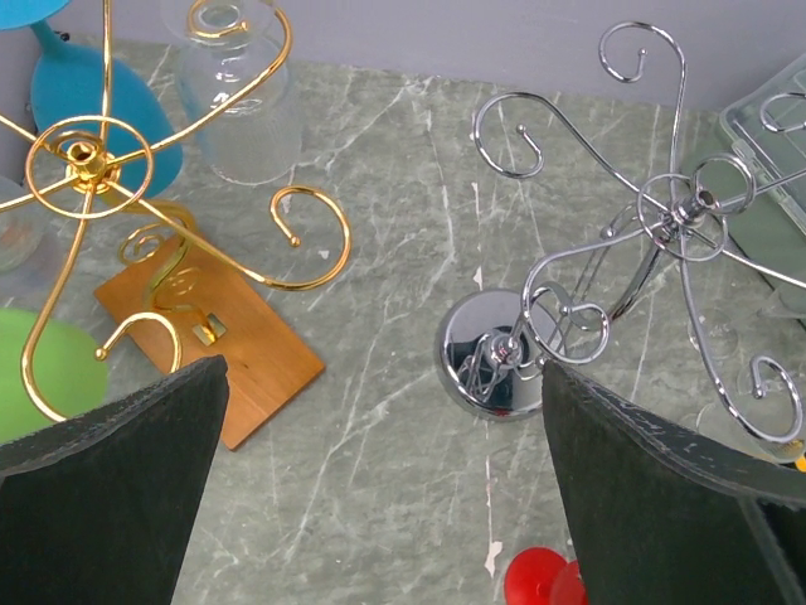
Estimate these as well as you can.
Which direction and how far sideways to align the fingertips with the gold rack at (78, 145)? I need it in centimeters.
14.8 cm to the left
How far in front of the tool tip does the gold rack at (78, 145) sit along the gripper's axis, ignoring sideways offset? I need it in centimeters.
13.5 cm
